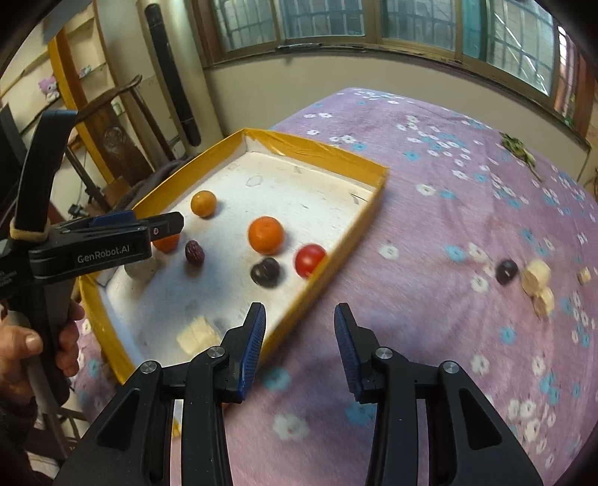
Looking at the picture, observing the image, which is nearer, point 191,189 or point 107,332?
point 107,332

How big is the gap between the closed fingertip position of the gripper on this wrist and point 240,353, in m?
0.055

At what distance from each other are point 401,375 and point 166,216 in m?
0.180

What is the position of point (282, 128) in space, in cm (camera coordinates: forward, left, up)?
(39.6, 2.8, 23.1)

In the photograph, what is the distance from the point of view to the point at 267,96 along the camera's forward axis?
1.380m

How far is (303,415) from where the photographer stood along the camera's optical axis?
0.133 m

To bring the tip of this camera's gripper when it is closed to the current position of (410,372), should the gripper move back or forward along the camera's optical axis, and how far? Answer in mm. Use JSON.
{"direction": "back", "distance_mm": 66}

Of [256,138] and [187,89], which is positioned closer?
[256,138]

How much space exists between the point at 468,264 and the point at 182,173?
354 mm

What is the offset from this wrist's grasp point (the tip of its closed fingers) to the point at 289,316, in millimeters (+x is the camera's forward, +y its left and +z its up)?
(22, 6, -9)

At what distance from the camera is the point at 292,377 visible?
15.2 centimetres

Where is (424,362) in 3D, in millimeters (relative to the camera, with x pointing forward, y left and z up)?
(143, -99, -88)

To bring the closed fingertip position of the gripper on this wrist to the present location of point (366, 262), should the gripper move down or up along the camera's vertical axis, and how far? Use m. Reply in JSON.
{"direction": "up", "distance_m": 0.024}

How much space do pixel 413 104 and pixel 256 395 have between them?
62.7 centimetres

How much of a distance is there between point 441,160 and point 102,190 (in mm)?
2171

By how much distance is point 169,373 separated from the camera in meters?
0.067

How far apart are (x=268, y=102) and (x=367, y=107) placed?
51.18 inches

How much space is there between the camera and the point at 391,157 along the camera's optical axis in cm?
30.7

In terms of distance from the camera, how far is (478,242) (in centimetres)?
19.6

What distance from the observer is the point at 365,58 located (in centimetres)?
86.9

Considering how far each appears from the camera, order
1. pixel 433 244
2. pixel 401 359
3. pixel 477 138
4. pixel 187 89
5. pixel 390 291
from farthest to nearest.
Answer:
pixel 187 89
pixel 477 138
pixel 433 244
pixel 390 291
pixel 401 359

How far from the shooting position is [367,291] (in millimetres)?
188

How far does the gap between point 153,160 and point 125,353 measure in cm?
189.3

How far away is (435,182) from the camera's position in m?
0.263

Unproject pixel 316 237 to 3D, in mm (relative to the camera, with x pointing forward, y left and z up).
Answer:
(228, -19, 11)

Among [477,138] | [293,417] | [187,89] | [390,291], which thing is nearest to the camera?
[293,417]

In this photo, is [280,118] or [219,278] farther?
[280,118]
